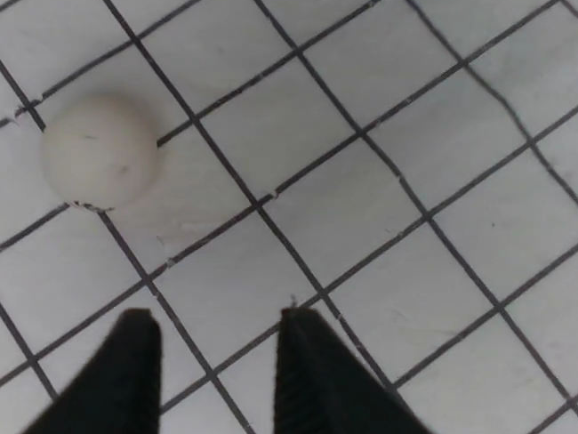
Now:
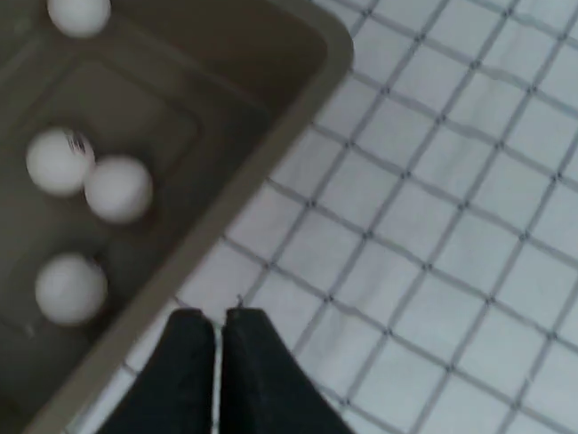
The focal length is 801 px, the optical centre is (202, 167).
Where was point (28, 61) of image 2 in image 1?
out of view
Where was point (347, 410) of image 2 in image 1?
out of view
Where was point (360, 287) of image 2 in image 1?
out of view
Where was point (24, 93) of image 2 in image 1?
out of view
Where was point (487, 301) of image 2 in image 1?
out of view
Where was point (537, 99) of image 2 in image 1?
out of view
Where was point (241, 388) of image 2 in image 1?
on the gripper
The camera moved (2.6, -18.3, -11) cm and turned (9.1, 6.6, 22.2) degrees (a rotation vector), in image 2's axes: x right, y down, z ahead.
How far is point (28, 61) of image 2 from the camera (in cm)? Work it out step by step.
In image 1: out of view, so can't triangulate
Depth: about 51.2 cm
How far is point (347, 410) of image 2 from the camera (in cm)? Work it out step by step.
In image 1: out of view, so can't triangulate
Depth: about 43.9 cm
